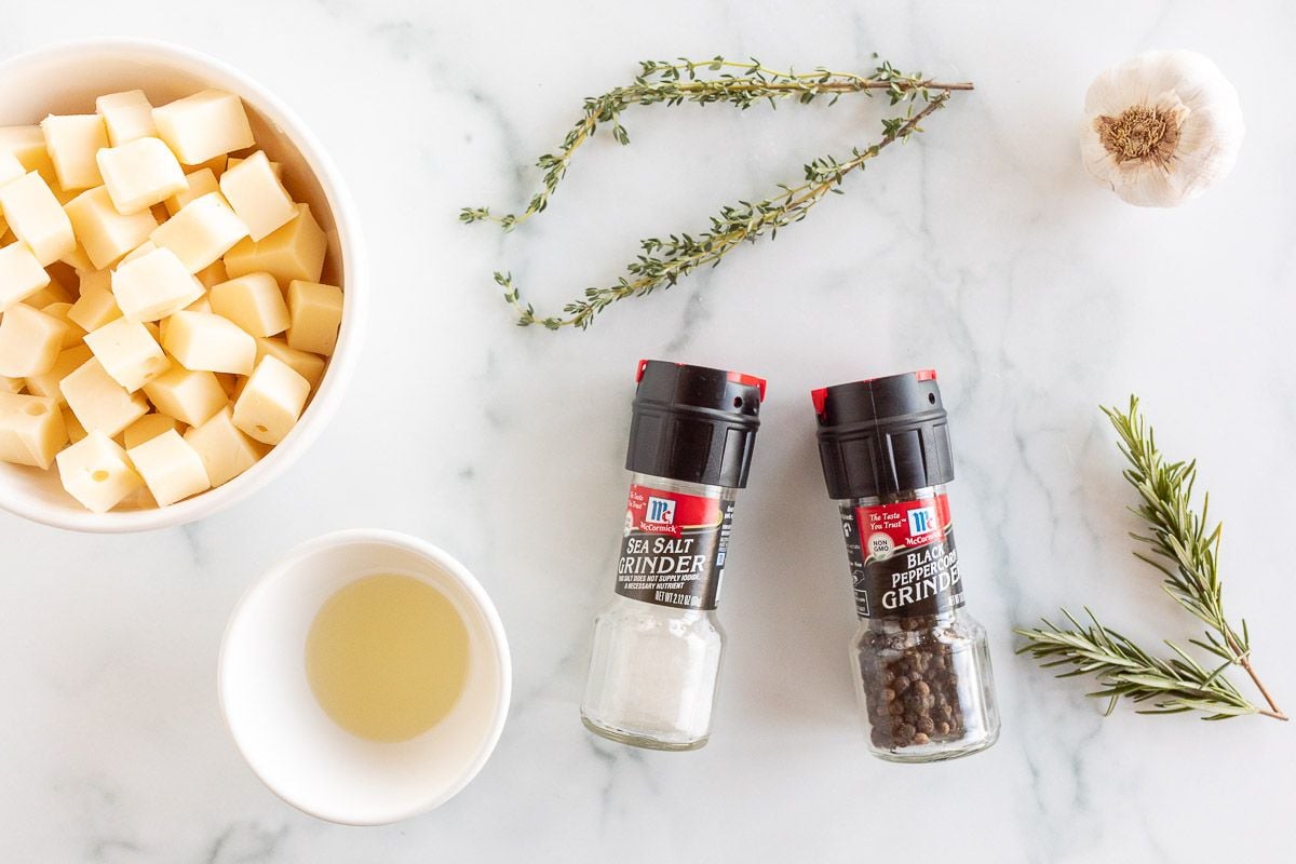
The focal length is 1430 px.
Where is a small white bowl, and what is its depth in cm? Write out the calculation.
Position in the image: (304, 723)
Endpoints: (267, 572), (443, 800)
Apparent size = √((443 − 267)² + (800 − 572)²) = 288 px
Actual size ≈ 9.4 cm
Distance = focal length × actual size / apparent size = 1430 × 9.4 / 288 = 46.7 cm
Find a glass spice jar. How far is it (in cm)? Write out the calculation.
Position in the image: (905, 569)
Endpoints: (874, 378), (935, 759)
Apparent size = √((935 − 874)² + (759 − 378)²) = 386 px
Actual size ≈ 12.5 cm
Distance = focal length × actual size / apparent size = 1430 × 12.5 / 386 = 46.3 cm
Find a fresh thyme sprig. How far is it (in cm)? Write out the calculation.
Position in the image: (731, 216)
Endpoints: (498, 274), (968, 84)
Apparent size = √((968 − 498)² + (274 − 84)²) = 507 px
Actual size ≈ 17.3 cm
Distance = focal length × actual size / apparent size = 1430 × 17.3 / 507 = 48.8 cm
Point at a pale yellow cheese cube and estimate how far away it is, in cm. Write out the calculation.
Position in the image: (283, 252)
Endpoints: (226, 267), (326, 239)
Apparent size = √((326 − 226)² + (267 − 239)²) = 104 px
Actual size ≈ 3.3 cm
Distance = focal length × actual size / apparent size = 1430 × 3.3 / 104 = 45.4 cm
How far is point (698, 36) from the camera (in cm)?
49.5
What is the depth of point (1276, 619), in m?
0.516
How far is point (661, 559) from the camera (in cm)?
46.3
